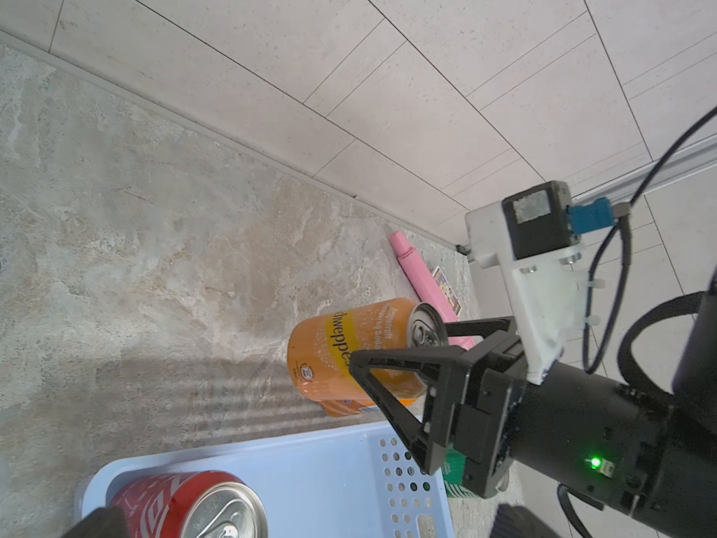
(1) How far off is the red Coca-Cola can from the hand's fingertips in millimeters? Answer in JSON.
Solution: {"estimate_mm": 131}
